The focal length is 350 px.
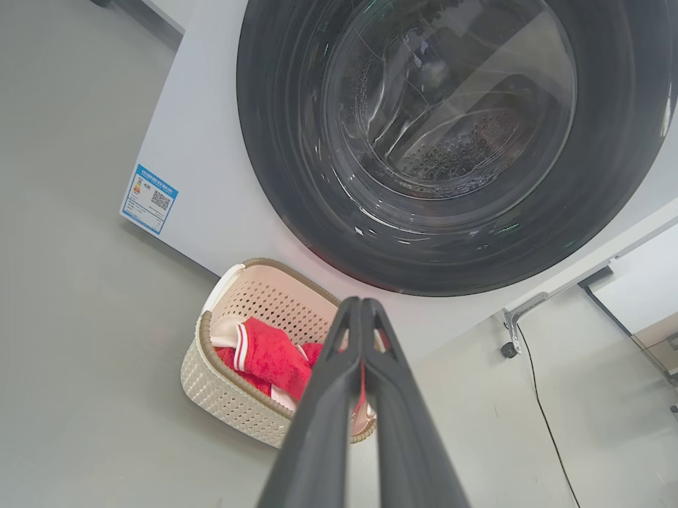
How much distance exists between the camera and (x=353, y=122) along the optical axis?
0.431 metres

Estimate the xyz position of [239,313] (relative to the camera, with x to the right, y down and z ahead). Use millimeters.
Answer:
(-157, 95, 560)

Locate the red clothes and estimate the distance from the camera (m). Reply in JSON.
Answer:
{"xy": [269, 356], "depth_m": 0.453}

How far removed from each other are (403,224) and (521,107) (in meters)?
0.193

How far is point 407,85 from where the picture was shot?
0.405m

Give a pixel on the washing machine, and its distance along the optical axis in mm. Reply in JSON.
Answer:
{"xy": [212, 190], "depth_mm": 482}

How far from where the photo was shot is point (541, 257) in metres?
0.411

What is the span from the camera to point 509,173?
1.386ft

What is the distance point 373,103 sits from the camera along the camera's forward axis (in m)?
0.420

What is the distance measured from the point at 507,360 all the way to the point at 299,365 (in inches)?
38.29

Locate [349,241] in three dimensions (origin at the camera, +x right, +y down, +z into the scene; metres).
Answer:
(0.014, -0.015, 0.452)

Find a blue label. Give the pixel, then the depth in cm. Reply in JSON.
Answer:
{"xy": [147, 200], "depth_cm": 51.1}

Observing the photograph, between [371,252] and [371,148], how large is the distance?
13.6 cm

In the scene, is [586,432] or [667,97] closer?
[667,97]

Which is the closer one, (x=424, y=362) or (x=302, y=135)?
(x=302, y=135)

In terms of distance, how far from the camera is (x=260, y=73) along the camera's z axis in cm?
36.0

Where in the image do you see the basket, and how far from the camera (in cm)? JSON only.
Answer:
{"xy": [219, 384], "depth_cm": 38.5}

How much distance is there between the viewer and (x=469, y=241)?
43.6 cm

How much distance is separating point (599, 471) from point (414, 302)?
1.122 metres

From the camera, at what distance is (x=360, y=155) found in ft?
1.493

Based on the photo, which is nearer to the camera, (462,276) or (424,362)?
(462,276)
